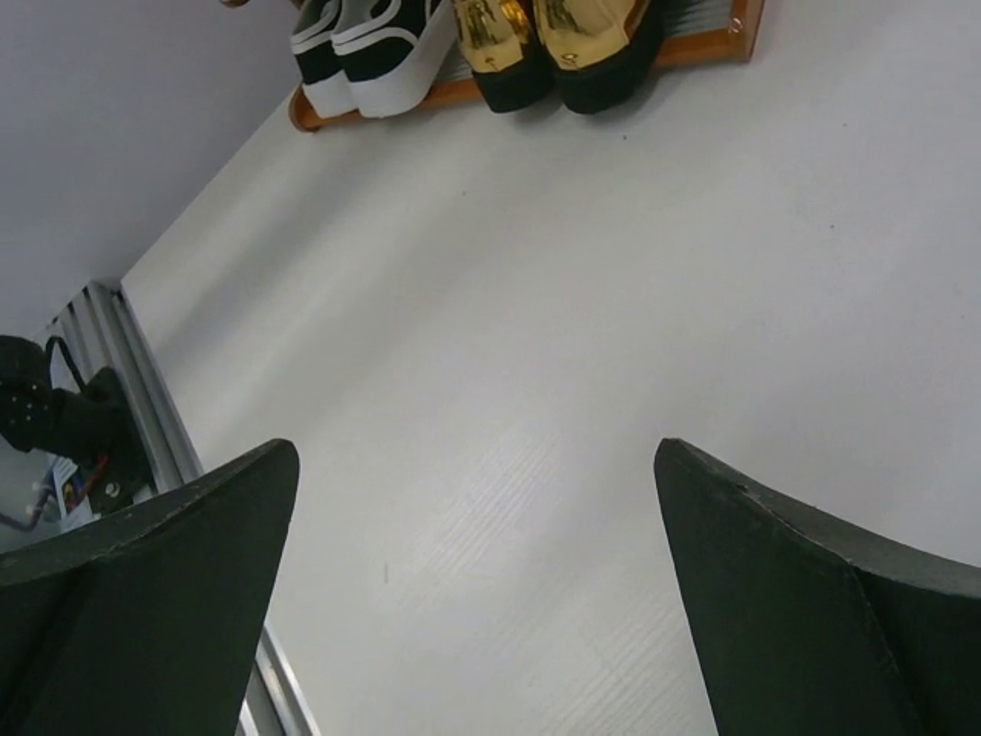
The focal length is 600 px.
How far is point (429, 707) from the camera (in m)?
0.35
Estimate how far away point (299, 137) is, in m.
0.72
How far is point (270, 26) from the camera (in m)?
0.78
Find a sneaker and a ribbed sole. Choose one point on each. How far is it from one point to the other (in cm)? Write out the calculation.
Sneaker: at (393, 45), depth ≈ 53.9 cm
Ribbed sole: at (598, 88), depth ≈ 44.4 cm
Difference across the image ≈ 18.8 cm
Depth difference = 53.9 - 44.4 = 9.5 cm
Distance = √(difference across the image² + depth difference²) = √(18.8² + 9.5²) = 21.1 cm
